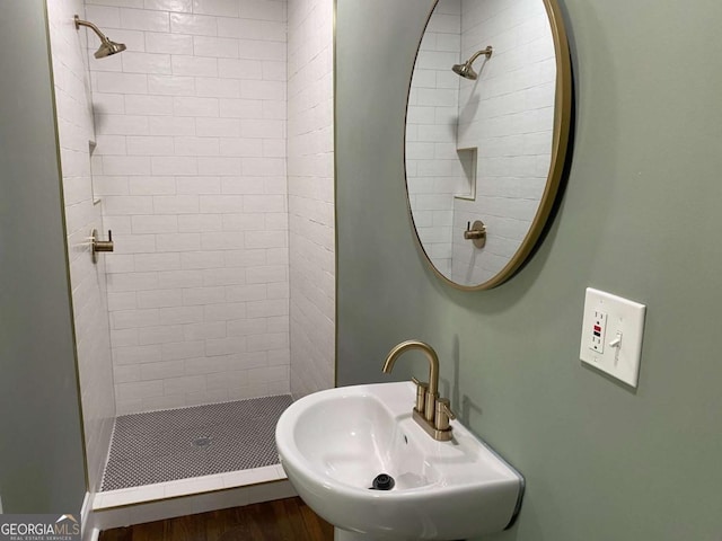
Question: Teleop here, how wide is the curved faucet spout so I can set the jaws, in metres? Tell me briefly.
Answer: The curved faucet spout: about 0.10 meters.

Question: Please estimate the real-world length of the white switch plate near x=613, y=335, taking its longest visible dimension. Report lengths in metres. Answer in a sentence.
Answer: I'd guess 0.14 meters.

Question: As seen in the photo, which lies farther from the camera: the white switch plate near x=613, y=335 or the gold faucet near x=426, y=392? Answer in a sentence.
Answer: The gold faucet is further away.

